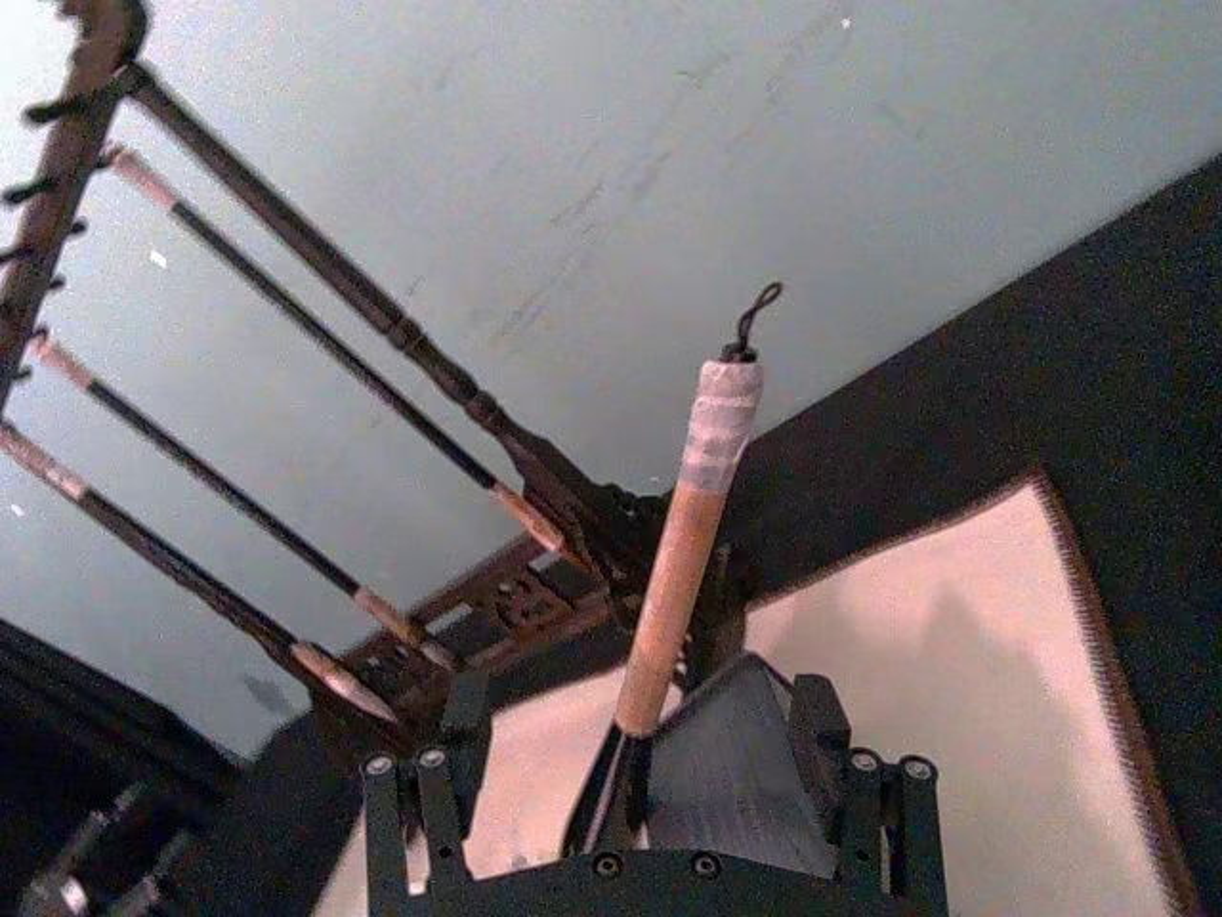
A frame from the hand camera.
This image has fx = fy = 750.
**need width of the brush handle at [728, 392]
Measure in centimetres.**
1.3 cm

